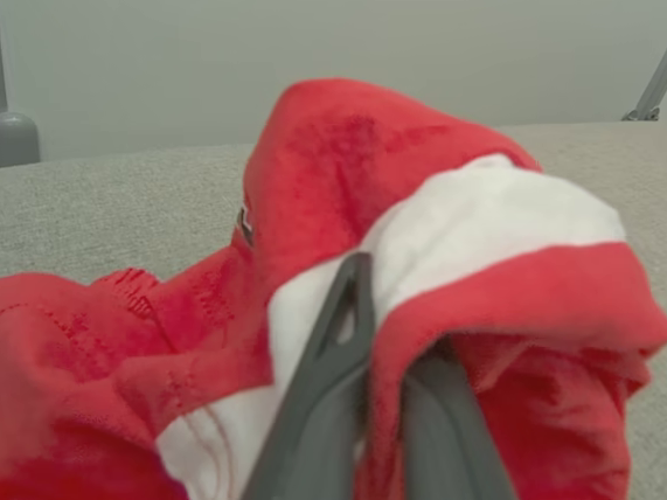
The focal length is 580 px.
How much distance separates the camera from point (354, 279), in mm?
Approx. 92 mm

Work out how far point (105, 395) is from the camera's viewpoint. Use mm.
Approx. 124 mm

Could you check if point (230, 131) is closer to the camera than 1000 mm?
Yep

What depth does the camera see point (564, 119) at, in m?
Approx. 0.979 m

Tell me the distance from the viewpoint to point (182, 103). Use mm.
Approx. 620 mm

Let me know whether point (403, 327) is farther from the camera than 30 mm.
Yep

